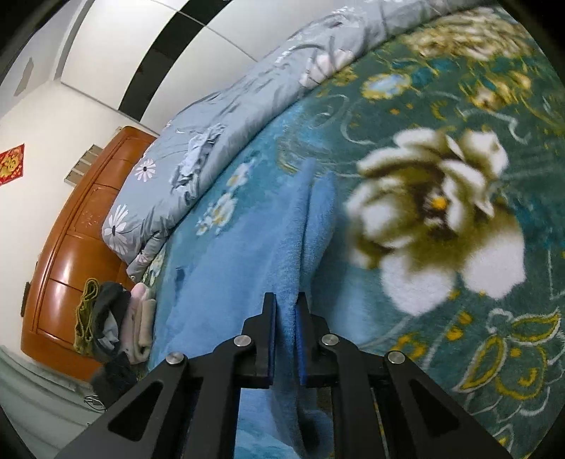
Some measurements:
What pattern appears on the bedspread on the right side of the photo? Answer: The bedspread bears a floral pattern with large pale blossoms.
What depth does the camera see pixel 140,123 at? Answer: 1.479 metres
Please verify whether the lens is less than 0.06 metres from the bed near 441,353. Answer: No
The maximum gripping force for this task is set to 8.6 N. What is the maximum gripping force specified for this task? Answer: 8.6 N
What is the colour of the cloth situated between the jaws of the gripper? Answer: Blue
What distance separates pixel 271,364 from the camera? Answer: 0.074 metres
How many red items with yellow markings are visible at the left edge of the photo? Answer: One
